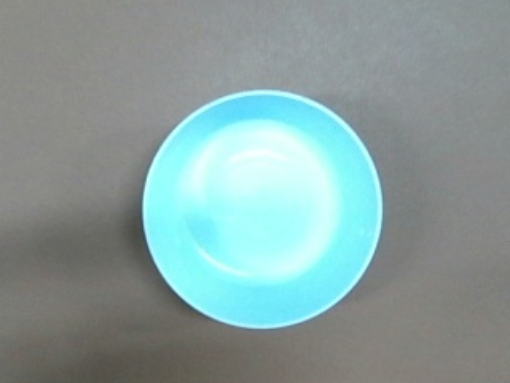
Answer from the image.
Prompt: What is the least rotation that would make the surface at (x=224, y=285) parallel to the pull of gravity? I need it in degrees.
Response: 62 deg

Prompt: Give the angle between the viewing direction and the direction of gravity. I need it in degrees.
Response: 6 deg

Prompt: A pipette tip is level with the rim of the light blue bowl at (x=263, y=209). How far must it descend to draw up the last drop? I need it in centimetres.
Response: 1.5 cm

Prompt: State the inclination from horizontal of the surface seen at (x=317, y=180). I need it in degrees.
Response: 8 deg

